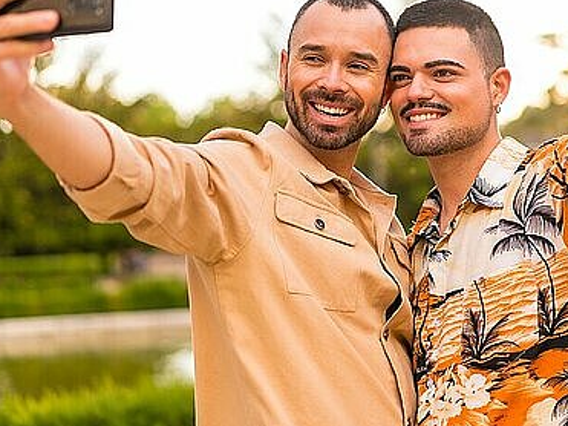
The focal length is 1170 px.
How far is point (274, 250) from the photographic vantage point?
6.83 feet

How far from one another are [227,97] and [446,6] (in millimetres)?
24653

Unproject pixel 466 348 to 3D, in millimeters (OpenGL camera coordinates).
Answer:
(338, -252, -2173)

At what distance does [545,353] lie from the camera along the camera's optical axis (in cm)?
210

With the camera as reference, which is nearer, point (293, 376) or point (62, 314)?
point (293, 376)

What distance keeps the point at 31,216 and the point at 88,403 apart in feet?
52.9

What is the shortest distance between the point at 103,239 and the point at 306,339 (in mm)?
20379

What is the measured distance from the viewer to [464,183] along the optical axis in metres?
2.38

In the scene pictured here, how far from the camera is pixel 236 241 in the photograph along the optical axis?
80.7 inches

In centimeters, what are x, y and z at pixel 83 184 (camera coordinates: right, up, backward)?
(-30, 4, -177)

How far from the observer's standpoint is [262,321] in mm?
2067

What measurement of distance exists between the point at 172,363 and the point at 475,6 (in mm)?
9691

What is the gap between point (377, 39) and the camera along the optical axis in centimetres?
234

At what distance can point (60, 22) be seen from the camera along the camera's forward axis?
151 cm

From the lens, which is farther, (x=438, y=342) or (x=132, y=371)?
(x=132, y=371)

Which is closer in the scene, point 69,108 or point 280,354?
point 69,108

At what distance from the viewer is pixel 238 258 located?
2060 mm

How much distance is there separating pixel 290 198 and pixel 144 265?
66.8ft

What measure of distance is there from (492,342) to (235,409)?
0.48 meters

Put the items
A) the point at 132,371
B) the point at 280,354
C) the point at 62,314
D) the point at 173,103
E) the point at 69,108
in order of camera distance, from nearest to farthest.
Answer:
the point at 69,108 < the point at 280,354 < the point at 132,371 < the point at 62,314 < the point at 173,103

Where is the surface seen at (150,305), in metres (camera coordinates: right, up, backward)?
(-1.67, -1.16, -14.85)

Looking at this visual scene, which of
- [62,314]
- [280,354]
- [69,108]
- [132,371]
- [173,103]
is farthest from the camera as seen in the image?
[173,103]

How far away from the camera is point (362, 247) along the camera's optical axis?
88.6 inches
